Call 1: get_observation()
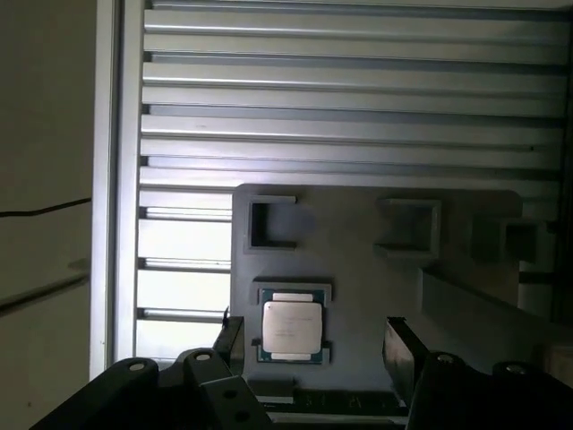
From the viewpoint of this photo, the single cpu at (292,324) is 9.9 in away.
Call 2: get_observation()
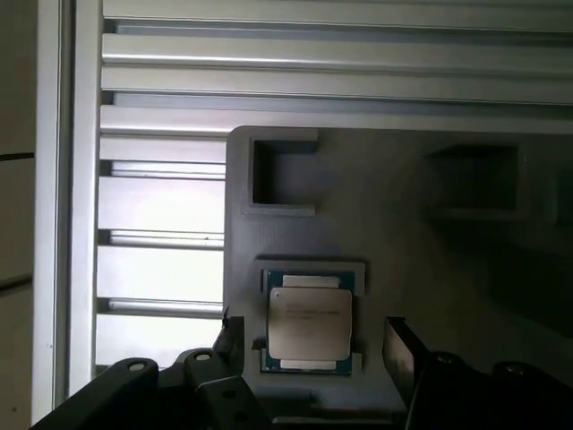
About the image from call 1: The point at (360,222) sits 10.4 in from the camera.
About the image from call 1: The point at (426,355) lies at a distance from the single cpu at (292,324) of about 5.9 in.
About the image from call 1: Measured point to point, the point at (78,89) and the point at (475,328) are 48.8 in apart.
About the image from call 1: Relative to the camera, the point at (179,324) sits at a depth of 10.8 in.
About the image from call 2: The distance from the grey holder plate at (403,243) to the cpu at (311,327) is 2.6 in.
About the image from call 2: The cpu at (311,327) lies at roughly 7.0 in from the camera.
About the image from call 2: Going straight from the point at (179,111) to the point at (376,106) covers 4.4 in.
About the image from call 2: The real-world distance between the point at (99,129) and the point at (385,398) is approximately 8.7 in.
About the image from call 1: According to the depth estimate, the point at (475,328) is 7.2 in from the camera.
